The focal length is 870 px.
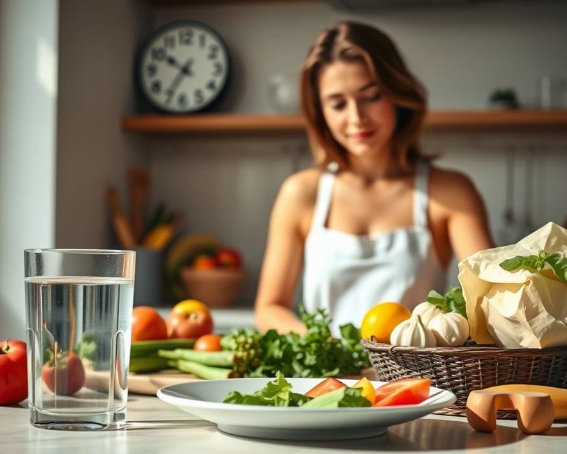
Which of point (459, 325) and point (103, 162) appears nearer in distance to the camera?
point (459, 325)

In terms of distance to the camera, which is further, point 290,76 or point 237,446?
point 290,76

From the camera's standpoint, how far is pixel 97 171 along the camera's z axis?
3.18 meters

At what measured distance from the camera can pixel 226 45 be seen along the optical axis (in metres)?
3.47

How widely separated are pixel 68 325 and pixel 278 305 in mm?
1517

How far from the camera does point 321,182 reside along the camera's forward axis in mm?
2520

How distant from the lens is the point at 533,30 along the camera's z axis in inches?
127

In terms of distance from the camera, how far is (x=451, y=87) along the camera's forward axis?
328 cm

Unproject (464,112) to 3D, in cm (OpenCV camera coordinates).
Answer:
(62, -39, 300)

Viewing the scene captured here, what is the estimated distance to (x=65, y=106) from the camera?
298 cm

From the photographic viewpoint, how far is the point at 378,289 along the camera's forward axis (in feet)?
7.80

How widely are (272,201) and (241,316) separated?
656 mm

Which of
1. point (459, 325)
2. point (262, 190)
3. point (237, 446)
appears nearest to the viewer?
point (237, 446)

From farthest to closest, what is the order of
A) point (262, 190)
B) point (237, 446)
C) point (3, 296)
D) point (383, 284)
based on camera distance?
point (262, 190), point (3, 296), point (383, 284), point (237, 446)

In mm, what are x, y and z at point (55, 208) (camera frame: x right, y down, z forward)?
(-761, -62, 2902)

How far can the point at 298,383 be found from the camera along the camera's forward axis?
3.53ft

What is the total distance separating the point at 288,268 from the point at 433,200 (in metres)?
0.45

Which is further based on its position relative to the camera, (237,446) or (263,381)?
(263,381)

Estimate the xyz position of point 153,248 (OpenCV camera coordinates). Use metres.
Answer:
(-0.49, 0.08, 3.28)

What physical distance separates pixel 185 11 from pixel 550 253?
282cm

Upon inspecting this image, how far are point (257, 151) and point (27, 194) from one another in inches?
38.2

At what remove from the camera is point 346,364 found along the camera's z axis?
1.31m

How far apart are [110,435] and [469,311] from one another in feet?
1.43
